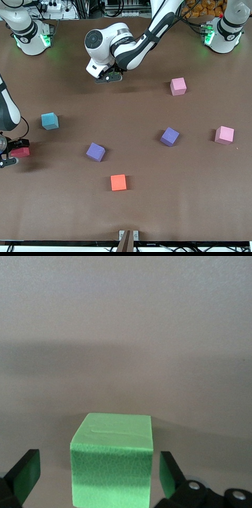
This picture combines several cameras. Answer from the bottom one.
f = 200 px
The surface at [47, 481] and the small matte green foam cube located at [112, 459] differ in depth, and the closer of them is the small matte green foam cube located at [112, 459].
Between the surface at [230, 337] and the surface at [13, 459], the one more in the foreground is the surface at [230, 337].
The direct distance between the small matte green foam cube located at [112, 459] and the surface at [82, 307] works out to 120mm.
The actual distance between the surface at [13, 459] and the surface at [211, 390] is close to 225mm.
